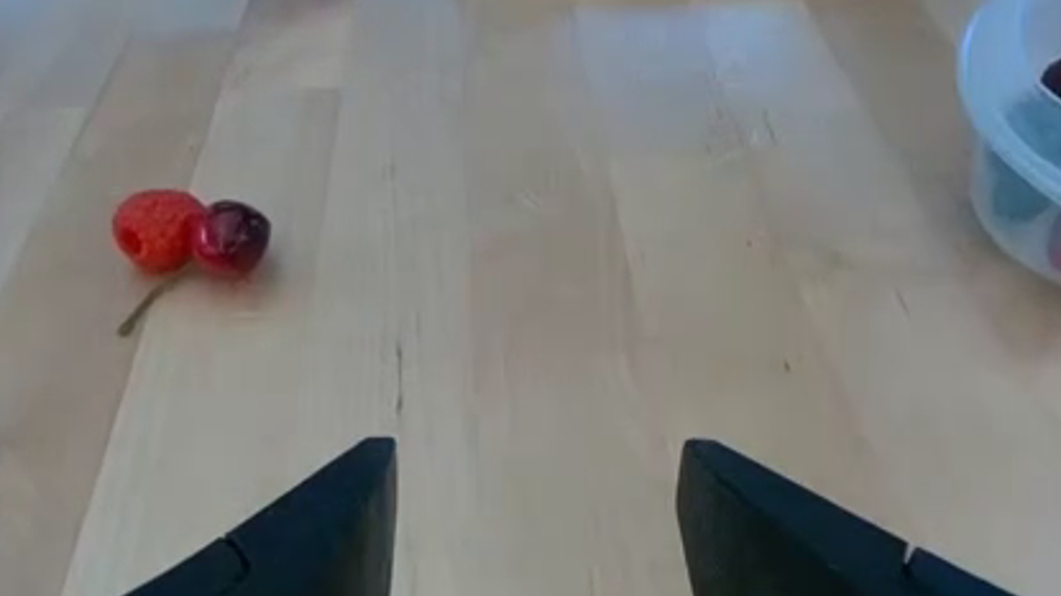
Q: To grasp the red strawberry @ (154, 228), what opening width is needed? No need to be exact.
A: 1 inch.
